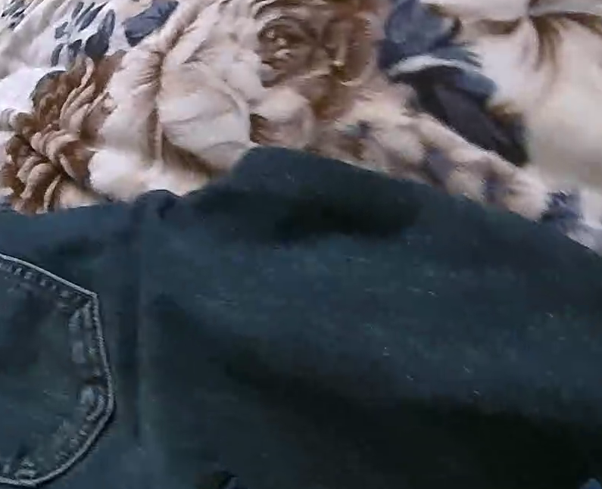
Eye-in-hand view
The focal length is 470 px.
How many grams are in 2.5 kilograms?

2500 grams

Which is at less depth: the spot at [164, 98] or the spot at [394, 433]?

the spot at [394, 433]

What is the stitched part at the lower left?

Pocket

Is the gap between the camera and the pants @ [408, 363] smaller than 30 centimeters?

Yes.

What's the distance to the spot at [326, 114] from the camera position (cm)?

It's about 19.5 centimeters away.

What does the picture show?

A close view of a dark denim garment lying on a floral-patterned fabric.

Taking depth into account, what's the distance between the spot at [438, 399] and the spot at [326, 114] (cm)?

Somewhere around 12.8 centimeters.

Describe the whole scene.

A dark teal denim garment lies across the lower part of the view, with a stitched pocket at the left edge. Behind it is a soft-looking fabric with a large floral print in cream, brown and dark blue. The image is somewhat blurry and dimly lit.

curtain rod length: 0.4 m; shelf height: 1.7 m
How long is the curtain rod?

0.4 m

